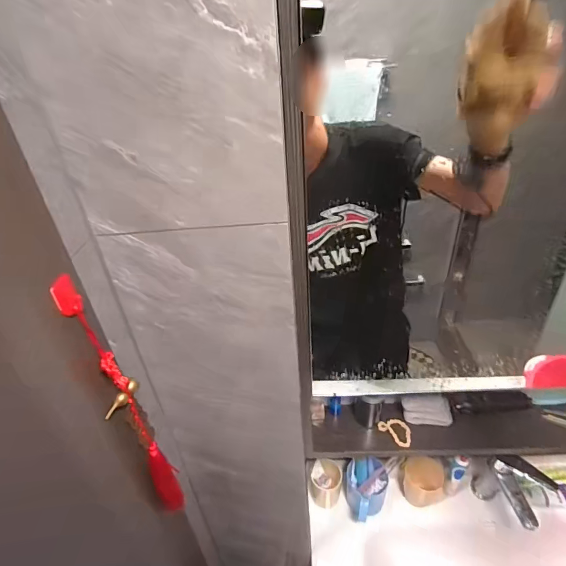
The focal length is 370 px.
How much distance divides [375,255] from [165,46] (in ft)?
2.601

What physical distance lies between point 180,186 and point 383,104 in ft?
4.602

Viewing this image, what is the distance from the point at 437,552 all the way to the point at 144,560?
35.35 inches

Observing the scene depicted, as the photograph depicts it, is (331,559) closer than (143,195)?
No

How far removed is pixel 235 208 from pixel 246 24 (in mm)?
142

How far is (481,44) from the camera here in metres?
0.405

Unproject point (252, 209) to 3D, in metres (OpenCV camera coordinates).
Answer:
(-0.028, -0.068, 0.339)

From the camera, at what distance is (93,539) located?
43.30 inches

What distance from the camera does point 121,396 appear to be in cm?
34.3

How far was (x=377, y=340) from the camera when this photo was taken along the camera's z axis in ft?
3.409

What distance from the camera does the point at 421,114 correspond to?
1472mm

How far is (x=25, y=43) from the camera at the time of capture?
257mm

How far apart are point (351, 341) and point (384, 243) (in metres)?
0.281

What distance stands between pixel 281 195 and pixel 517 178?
150.6 cm

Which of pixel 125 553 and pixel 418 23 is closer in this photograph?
pixel 125 553

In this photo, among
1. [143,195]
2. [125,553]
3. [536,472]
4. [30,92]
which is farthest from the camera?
[125,553]

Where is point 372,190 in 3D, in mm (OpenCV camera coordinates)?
(209, -218, 870)

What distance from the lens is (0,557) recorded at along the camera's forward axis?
919 millimetres

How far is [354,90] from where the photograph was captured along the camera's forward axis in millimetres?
1409

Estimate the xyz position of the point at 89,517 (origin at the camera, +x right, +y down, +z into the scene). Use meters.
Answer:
(-0.569, 0.686, 1.092)

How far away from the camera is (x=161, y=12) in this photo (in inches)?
9.86

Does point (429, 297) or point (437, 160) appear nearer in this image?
point (437, 160)

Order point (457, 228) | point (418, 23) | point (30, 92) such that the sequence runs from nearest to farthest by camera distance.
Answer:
point (30, 92), point (418, 23), point (457, 228)
